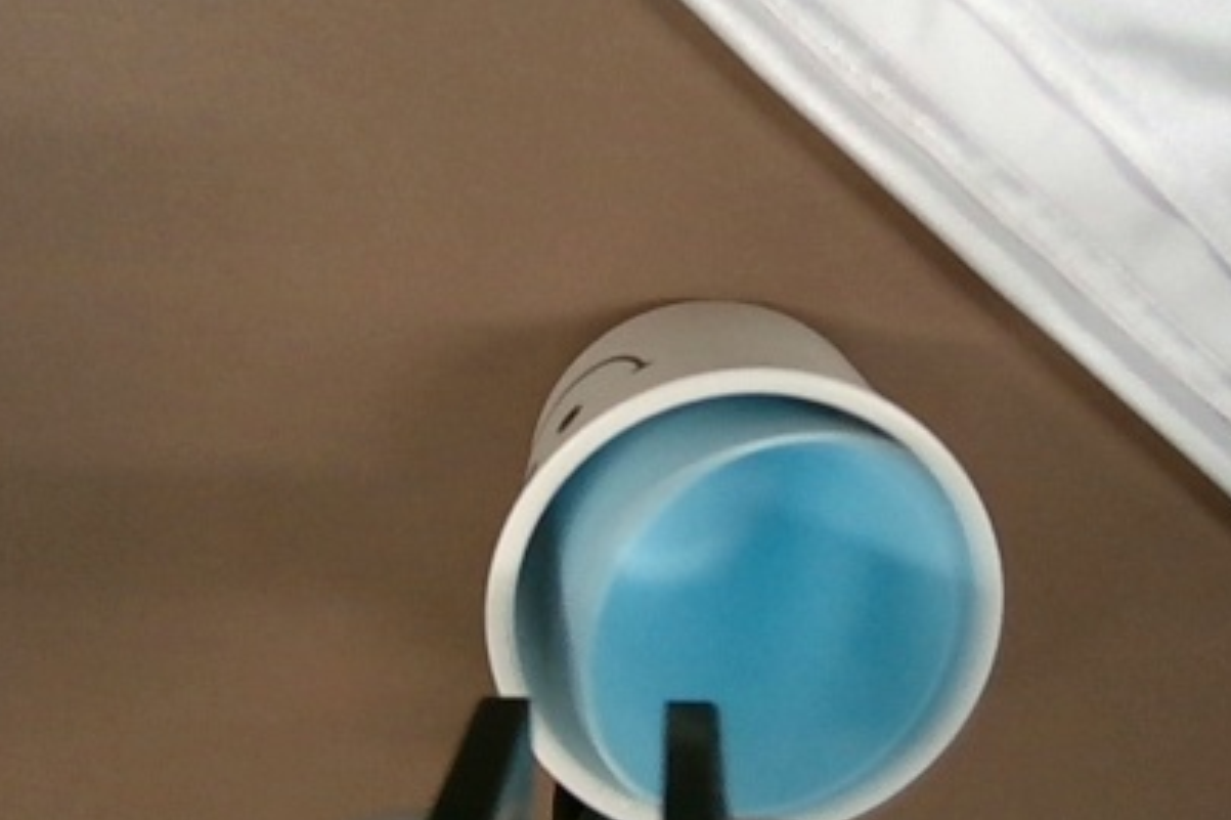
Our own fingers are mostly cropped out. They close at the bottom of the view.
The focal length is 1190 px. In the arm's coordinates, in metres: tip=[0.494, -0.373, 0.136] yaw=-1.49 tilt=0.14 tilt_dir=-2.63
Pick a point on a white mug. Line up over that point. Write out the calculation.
White mug: pixel (667, 351)
Spot straight below the gripper: (595, 619)
Error right in the image ≈ 0.016 m
Error up in the image ≈ 0.045 m
Image right, in the arm's axes = (cos(yaw), sin(yaw)) = (cos(-1.49), sin(-1.49)) = (0.081, -0.997)
Image up, in the arm's axes = (-sin(yaw), cos(yaw)) = (0.997, 0.081)
Move = error right · image right + error up · image up = 0.016 · (0.081, -0.997) + 0.045 · (0.997, 0.081) = (0.046, -0.012) m
Goal = tip + move = (0.494, -0.373) + (0.046, -0.012) = (0.540, -0.385) m
Distance to move = √(0.046² + (-0.012)²) = 0.048 m
Lined up already (within 0.02 m)? 0.048 ≥ 0.02, so no
